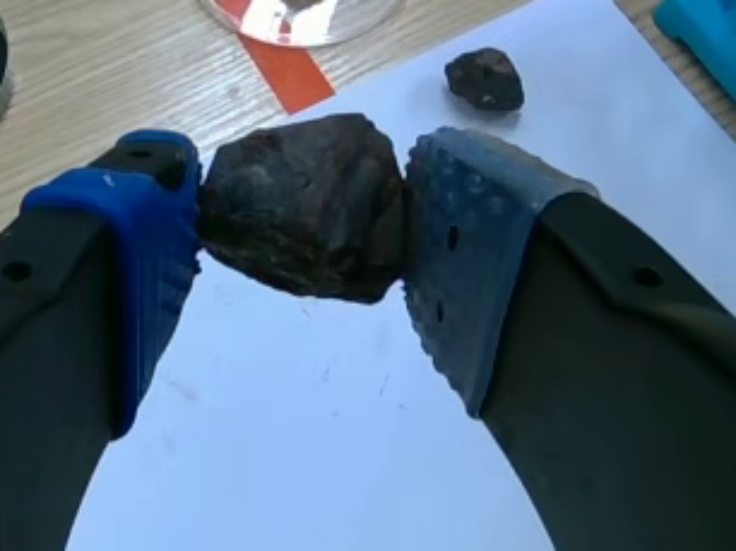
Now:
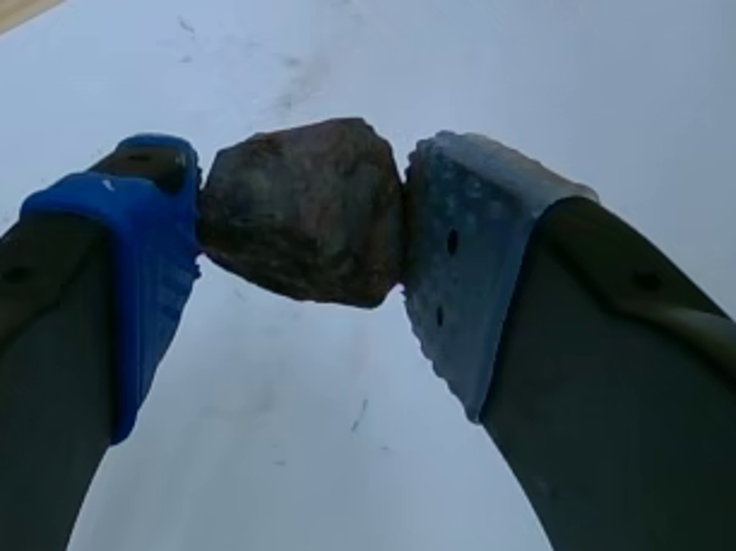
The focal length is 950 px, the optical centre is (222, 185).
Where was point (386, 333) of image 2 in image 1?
[395, 335]
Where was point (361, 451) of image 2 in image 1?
[385, 406]
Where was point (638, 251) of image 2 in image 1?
on the gripper
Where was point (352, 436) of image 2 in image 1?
[379, 397]
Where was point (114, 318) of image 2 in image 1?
on the gripper
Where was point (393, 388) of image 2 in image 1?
[402, 368]
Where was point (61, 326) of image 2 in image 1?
on the gripper
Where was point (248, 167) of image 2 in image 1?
moved
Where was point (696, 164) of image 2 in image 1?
hidden
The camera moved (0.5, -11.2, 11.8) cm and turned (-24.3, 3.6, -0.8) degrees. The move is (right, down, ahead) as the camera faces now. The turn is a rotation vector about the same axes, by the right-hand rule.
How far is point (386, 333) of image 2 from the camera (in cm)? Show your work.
Same point in image 1: (395, 335)
Lens distortion: small
Without the rotation = (395, 335) rotated by (24.3, -3.6, 0.8) degrees = (337, -73)
Shift in y = -73 - 333 = -406 px
Pixels from centre = -73 - 185 = -258 px
Depth = (focal length * move down - pixels from centre * move ahead) / shift = (950 * (-11.2) - (-258) * 11.8) / (-406) = (-10640 - (-3044.4)) / (-406) = -7595.6 / (-406) = 18.7 cm
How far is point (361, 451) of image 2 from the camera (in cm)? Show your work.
Same point in image 1: (385, 406)
Lens distortion: small
Without the rotation = (385, 406) rotated by (24.3, -3.6, 0.8) degrees = (322, -2)
Shift in y = -2 - 451 = -453 px
Pixels from centre = -2 - 185 = -187 px
Depth = (focal length * move down - pixels from centre * move ahead) / shift = (950 * (-11.2) - (-187) * 11.8) / (-453) = (-10640 - (-2206.6)) / (-453) = -8433.4 / (-453) = 18.6 cm
